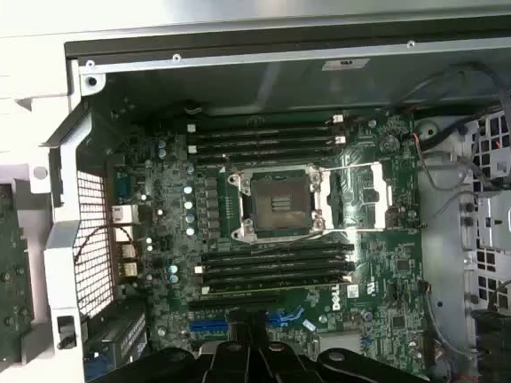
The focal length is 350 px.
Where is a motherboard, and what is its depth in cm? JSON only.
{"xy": [284, 214], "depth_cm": 35.1}
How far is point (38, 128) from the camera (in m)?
0.204
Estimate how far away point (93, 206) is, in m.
0.282
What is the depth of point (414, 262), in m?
0.357
